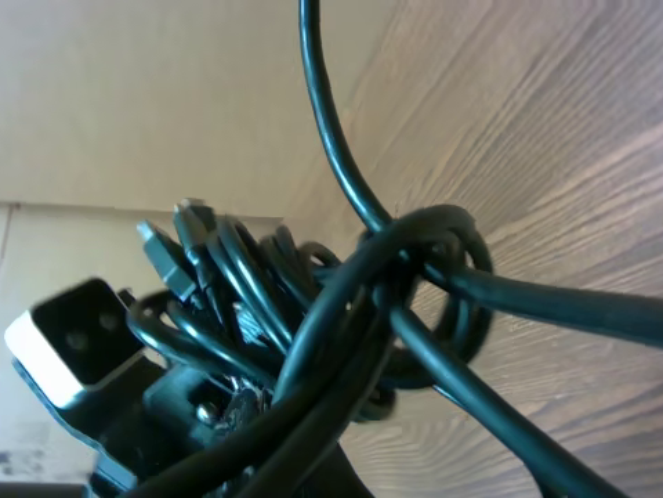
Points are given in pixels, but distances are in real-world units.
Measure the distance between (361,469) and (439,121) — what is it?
21.23 inches

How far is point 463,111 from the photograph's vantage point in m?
0.510

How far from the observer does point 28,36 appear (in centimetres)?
58.1

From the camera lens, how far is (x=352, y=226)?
30.23 inches

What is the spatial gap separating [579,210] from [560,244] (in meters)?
0.032

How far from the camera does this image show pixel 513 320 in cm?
44.2

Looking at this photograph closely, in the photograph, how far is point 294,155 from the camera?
3.035 feet

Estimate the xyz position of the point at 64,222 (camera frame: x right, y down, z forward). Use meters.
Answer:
(-0.639, -0.064, 1.010)

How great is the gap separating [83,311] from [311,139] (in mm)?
749

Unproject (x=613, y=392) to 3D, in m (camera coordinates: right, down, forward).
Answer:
(0.208, 0.106, 0.353)

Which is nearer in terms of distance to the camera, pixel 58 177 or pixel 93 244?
pixel 58 177

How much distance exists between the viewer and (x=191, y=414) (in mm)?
157

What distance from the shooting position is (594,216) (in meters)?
0.368

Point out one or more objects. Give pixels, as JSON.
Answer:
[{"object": "cables", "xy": [395, 296]}]

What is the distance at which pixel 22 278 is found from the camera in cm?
92.8

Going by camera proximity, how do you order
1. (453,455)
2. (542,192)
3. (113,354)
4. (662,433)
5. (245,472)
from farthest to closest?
(453,455)
(542,192)
(662,433)
(113,354)
(245,472)

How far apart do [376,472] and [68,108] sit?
0.764 meters

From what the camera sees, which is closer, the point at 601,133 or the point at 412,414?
the point at 601,133
